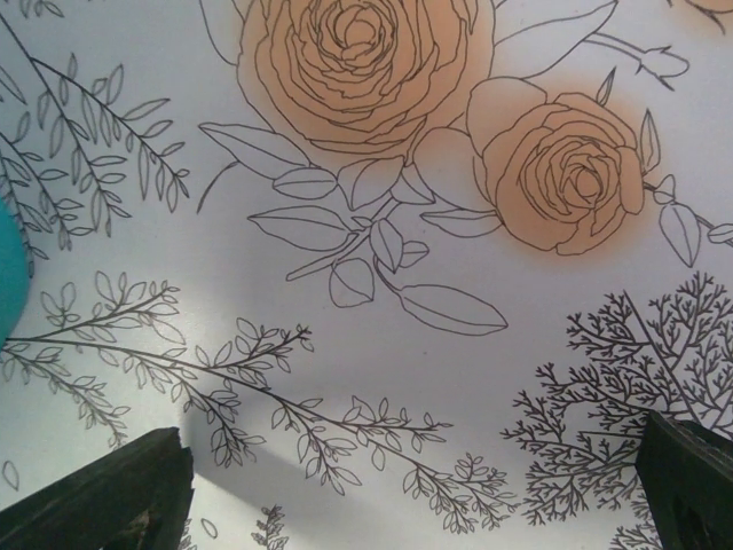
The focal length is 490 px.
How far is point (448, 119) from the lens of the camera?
82 millimetres

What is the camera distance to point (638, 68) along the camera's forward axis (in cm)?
7.6

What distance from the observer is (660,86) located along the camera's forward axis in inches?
2.98

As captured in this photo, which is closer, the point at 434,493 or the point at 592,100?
the point at 592,100

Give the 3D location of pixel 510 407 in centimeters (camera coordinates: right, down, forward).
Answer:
(2.8, 2.6, 9.2)

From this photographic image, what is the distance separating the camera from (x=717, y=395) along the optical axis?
86 millimetres

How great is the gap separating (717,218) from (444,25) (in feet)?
0.186

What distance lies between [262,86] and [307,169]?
0.050 feet

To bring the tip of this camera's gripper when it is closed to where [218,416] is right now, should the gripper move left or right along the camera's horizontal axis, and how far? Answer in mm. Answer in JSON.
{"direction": "left", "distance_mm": 41}

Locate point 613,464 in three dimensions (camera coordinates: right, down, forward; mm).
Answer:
(49, 38, 92)

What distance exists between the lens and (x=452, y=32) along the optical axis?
78 mm

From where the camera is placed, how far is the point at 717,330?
0.274 ft

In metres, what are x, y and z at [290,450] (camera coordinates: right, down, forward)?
(-0.015, 0.035, 0.101)

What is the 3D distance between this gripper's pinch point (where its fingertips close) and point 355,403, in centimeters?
1.7

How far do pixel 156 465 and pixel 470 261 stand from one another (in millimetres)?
66

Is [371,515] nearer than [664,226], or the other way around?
[664,226]

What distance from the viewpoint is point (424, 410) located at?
9.5 centimetres

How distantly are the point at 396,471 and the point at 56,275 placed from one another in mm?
75

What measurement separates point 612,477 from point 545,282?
1.70 inches

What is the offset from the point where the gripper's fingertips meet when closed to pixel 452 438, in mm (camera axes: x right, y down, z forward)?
(6, -3, 1)

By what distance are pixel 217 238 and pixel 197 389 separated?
31mm

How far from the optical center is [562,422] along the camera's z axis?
92 millimetres

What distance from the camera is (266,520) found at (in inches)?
4.15
